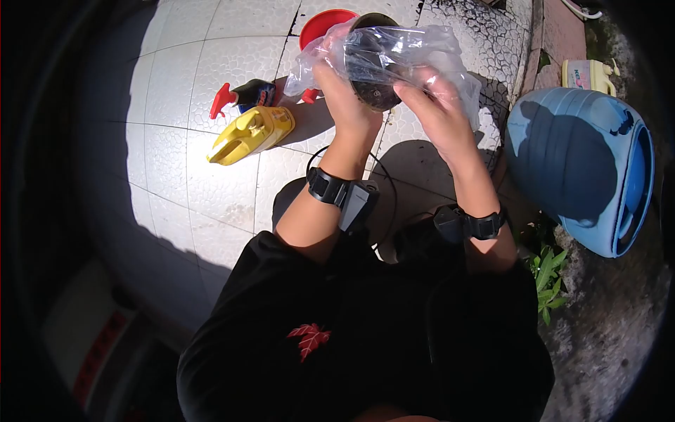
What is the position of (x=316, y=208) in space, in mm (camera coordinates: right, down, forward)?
(-43, -10, 293)

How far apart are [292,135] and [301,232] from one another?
468 mm

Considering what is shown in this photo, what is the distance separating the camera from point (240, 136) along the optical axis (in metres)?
0.439

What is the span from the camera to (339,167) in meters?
0.259

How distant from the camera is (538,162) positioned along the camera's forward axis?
0.351 m

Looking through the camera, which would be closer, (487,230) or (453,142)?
(453,142)

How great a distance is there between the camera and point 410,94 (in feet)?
0.582

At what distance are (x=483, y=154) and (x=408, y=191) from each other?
0.311m

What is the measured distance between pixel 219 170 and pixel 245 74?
1.322ft

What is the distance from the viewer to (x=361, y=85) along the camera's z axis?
0.587 feet

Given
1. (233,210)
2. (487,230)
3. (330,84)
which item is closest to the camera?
(330,84)

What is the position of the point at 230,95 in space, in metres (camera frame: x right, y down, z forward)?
(-0.288, -0.292, 0.411)

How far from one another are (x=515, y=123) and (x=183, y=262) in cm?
166.5

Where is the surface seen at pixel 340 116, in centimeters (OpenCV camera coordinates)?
(-0.9, -10.7, 21.6)

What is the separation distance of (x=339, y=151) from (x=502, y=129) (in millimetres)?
684

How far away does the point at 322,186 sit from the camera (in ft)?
0.871

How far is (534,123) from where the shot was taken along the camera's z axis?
344 mm

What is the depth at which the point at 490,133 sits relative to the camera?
1.953ft

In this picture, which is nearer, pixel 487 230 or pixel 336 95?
pixel 336 95

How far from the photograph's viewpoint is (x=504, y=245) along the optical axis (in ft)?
0.822

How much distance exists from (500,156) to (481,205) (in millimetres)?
565

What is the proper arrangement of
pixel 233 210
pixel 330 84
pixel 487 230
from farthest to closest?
pixel 233 210
pixel 487 230
pixel 330 84
